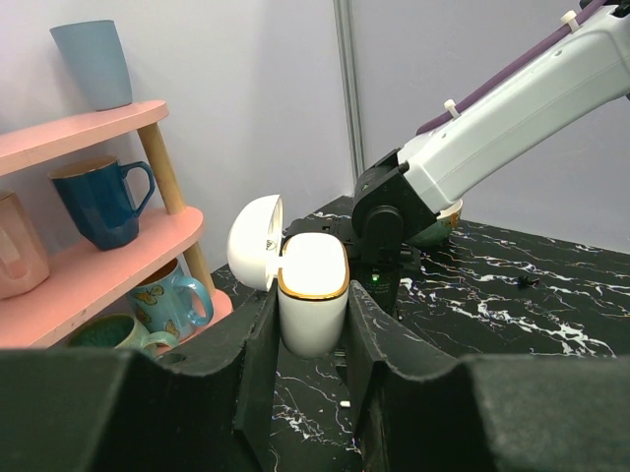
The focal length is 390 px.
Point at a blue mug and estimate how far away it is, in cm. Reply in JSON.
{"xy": [93, 189], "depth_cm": 47.0}
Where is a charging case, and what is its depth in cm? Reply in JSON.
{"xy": [311, 270], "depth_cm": 12.3}
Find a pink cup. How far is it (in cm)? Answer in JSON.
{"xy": [25, 269], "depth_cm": 43.3}
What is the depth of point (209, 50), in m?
0.682
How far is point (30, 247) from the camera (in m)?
0.435
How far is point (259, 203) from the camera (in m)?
0.140
